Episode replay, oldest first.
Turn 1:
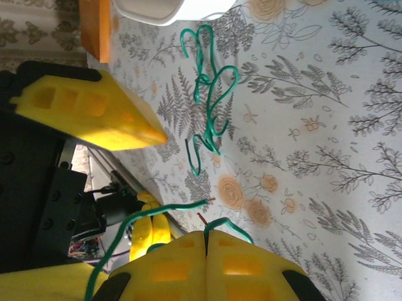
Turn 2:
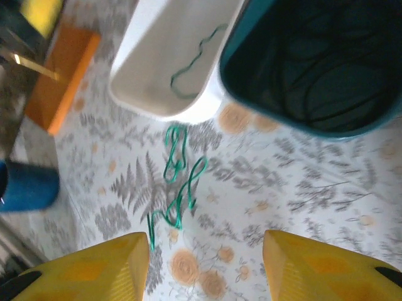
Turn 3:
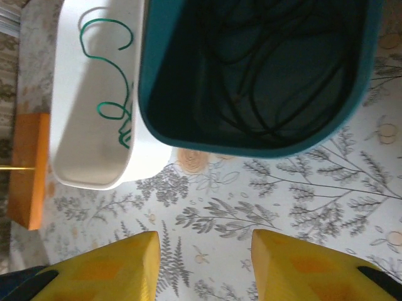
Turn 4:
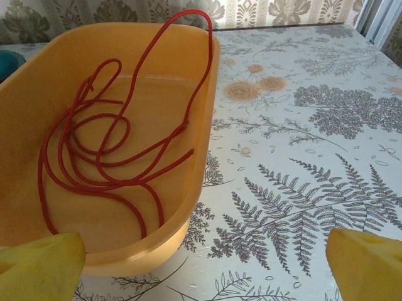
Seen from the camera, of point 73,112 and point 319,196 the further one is point 73,112.
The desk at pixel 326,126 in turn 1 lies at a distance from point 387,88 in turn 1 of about 1.7 inches.
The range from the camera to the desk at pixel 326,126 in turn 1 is 7.0 inches.
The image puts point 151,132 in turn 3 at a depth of 7.5 inches.
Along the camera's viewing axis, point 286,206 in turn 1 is 8.7 inches out.
